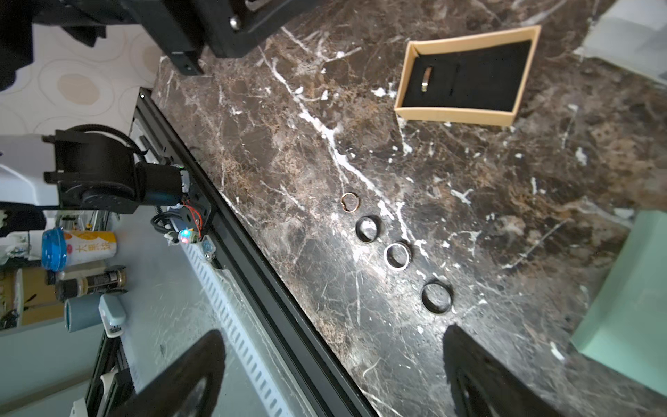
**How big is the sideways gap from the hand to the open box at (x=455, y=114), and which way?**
3.3 inches right.

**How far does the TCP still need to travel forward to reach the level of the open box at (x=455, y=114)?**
Around 4.3 inches.

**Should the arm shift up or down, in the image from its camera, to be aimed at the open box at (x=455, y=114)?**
Up.

